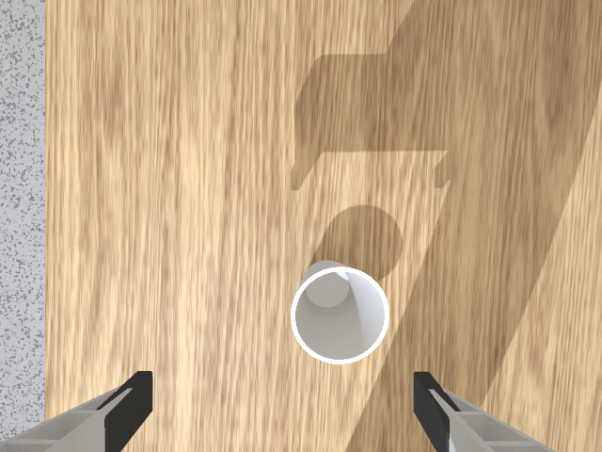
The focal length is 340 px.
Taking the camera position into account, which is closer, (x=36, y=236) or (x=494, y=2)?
(x=494, y=2)

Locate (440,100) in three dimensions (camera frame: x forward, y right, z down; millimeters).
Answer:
(312, 127, -114)

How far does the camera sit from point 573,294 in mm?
326

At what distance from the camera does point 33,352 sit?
103.1 cm

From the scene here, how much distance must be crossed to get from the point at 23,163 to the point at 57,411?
954 mm

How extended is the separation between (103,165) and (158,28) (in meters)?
0.129

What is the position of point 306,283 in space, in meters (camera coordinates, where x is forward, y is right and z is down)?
(0.229, 0.003, 0.038)

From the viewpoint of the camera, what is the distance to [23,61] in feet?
3.212

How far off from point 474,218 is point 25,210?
3.879ft

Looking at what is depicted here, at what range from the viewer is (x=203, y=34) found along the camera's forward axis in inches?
11.96

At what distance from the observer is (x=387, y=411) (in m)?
0.329

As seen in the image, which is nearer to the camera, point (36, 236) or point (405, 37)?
point (405, 37)

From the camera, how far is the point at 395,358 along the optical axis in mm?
326

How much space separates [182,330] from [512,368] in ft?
1.030

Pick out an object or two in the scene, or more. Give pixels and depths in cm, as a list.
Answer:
- cup [339,313]: 30.1 cm

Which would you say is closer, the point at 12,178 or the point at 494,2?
the point at 494,2

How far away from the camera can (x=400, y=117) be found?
312 millimetres

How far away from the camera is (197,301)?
0.318m
